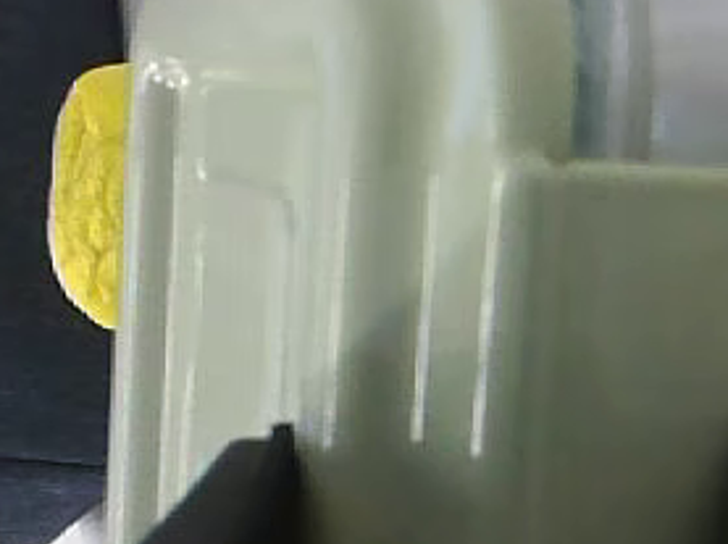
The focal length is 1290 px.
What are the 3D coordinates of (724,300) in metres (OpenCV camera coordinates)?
(0.032, 0.003, 0.112)

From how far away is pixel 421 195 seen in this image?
11.4 centimetres

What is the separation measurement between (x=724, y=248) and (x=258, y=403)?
0.197ft

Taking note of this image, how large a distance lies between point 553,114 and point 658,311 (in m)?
0.02

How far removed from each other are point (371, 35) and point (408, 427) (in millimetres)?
35

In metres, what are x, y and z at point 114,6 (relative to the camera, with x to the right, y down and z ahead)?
(-0.083, -0.089, 0.446)

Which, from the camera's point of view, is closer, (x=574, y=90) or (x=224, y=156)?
(x=574, y=90)

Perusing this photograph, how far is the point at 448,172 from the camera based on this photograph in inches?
4.39

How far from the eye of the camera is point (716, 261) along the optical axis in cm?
11.1

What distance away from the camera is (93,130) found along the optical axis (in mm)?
321

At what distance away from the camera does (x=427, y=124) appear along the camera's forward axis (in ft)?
0.37

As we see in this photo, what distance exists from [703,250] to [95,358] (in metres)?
0.32

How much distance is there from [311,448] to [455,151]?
0.03 metres

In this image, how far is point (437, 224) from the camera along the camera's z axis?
0.11 meters

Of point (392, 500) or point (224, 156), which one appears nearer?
point (392, 500)

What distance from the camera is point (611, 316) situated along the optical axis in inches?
4.22

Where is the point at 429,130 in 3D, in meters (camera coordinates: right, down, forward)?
(0.006, -0.013, 0.114)

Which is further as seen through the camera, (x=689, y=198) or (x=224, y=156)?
(x=224, y=156)

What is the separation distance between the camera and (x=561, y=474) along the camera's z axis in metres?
0.11

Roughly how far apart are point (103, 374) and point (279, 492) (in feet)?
1.01

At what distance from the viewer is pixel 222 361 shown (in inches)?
6.26
